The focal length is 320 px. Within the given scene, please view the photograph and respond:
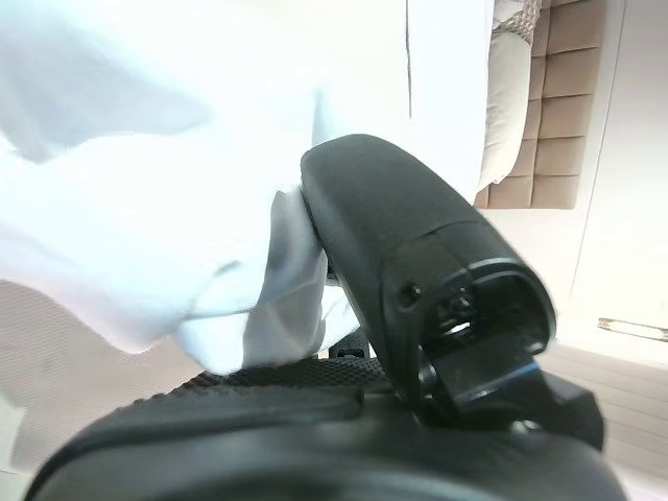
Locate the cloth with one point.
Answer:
(239, 271)

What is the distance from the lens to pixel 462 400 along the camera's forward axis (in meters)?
0.048
